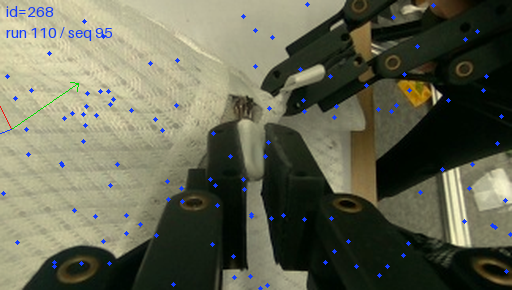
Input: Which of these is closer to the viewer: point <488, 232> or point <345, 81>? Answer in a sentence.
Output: Point <488, 232> and point <345, 81> differ in depth, and the closer of them is point <345, 81>.
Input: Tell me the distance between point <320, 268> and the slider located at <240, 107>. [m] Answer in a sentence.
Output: Measured in 3D, the distance from point <320, 268> to the slider located at <240, 107> is 0.074 m.
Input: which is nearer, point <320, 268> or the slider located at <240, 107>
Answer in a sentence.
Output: In the depth comparison of point <320, 268> and the slider located at <240, 107>, the closer one is point <320, 268>.
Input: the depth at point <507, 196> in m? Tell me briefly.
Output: Point <507, 196> is at a depth of 1.445 m.
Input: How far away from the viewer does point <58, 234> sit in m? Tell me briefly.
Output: The camera sees point <58, 234> at a depth of 0.119 m.
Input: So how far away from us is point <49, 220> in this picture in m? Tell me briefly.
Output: The camera's distance to point <49, 220> comes out to 0.119 m.
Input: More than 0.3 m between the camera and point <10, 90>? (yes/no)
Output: No.
